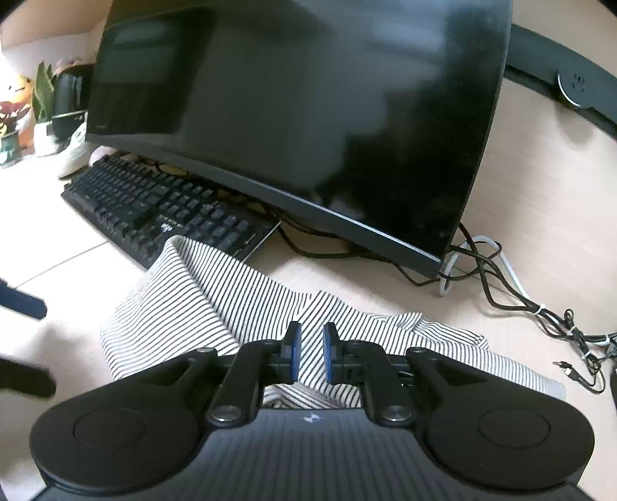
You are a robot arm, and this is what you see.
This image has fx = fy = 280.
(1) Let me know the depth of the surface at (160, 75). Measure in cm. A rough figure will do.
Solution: approximately 30 cm
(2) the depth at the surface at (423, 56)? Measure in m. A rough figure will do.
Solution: approximately 0.16 m
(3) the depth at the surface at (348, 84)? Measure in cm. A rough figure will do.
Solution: approximately 19 cm
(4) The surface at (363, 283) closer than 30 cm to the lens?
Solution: no
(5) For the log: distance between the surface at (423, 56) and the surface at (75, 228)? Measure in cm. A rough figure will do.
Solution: approximately 54 cm
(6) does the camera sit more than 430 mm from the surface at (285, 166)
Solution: no
